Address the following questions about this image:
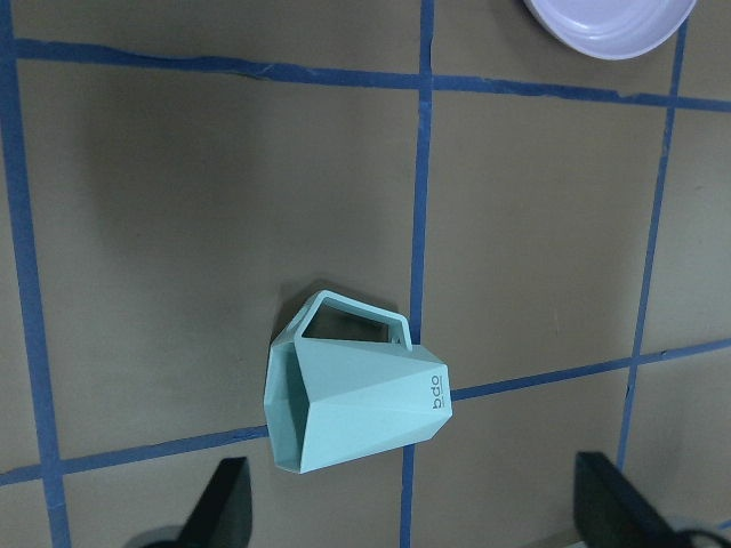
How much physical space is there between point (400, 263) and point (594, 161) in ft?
0.622

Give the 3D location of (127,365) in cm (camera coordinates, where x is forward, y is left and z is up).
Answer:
(31.8, 14.5, -5.4)

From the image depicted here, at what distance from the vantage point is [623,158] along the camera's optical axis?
0.444 meters

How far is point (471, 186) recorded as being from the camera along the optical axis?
0.390m

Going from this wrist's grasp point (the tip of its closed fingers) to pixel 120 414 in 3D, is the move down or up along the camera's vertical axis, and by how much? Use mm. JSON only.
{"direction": "down", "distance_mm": 27}

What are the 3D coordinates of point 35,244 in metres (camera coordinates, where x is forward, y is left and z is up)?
(0.285, 0.180, 0.017)

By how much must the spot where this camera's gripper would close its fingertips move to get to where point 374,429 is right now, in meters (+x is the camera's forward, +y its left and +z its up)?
(0.155, 0.009, -0.034)

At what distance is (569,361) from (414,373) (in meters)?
0.203

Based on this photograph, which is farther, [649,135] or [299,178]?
[649,135]

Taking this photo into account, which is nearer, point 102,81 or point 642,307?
point 102,81

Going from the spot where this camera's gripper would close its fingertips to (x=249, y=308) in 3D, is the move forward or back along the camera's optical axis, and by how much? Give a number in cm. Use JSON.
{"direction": "forward", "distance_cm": 18.1}

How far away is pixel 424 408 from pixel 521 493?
21.5 cm

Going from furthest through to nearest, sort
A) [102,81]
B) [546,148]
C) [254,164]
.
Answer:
[546,148]
[254,164]
[102,81]

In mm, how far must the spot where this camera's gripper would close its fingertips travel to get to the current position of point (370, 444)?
163

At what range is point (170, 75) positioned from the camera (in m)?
0.294

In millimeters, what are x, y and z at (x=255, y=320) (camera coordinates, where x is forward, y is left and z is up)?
(345, 74, -29)

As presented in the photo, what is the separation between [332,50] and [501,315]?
238 millimetres

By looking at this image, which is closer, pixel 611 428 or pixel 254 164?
pixel 254 164

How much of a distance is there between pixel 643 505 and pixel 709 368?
538mm

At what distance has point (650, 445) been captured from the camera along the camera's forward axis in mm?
546

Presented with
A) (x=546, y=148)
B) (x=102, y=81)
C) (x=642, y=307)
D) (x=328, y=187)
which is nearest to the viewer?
(x=102, y=81)

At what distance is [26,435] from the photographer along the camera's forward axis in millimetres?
303

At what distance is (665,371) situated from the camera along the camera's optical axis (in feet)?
1.736

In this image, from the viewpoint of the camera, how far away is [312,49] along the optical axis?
32.3 cm

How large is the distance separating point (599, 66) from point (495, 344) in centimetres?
23.3

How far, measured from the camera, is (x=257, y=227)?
332 millimetres

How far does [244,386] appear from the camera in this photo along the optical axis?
35.2 centimetres
